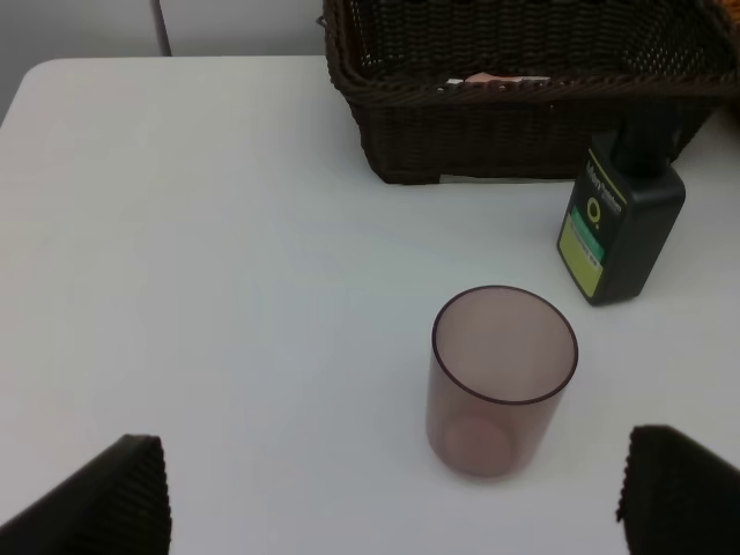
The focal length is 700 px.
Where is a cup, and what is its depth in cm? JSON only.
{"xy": [501, 379], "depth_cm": 39.6}
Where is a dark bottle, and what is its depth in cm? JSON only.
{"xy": [620, 226], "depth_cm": 40.4}
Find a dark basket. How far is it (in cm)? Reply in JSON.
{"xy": [520, 104], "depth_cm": 46.6}
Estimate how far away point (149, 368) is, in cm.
42.1
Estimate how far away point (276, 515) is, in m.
0.364
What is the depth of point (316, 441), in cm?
39.2
